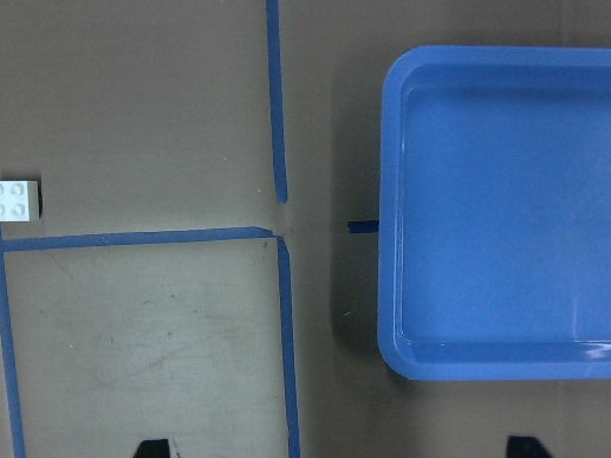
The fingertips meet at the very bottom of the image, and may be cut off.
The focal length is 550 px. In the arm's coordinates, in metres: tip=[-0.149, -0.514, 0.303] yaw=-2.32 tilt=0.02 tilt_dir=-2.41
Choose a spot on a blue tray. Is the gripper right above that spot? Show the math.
Blue tray: at (527, 206)
Going straight down, the gripper lands at: (307, 275)
Gap right in the picture ~ 0.187 m
Gap up in the picture ~ 0.057 m
Picture right, in the arm's axes = (cos(yaw), sin(yaw)) = (cos(-2.32), sin(-2.32)) = (-0.681, -0.732)
Picture up, in the arm's axes = (-sin(yaw), cos(yaw)) = (0.732, -0.681)
Move = gap right * picture right + gap up * picture up = 0.187 * (-0.681, -0.732) + 0.057 * (0.732, -0.681) = (-0.086, -0.176) m
Target = tip + move = (-0.149, -0.514) + (-0.086, -0.176) = (-0.235, -0.690) m
Length of the move = sqrt((-0.086)**2 + (-0.176)**2) = 0.196 m
Lined up (within 0.02 m)? 0.196 >= 0.02, so no
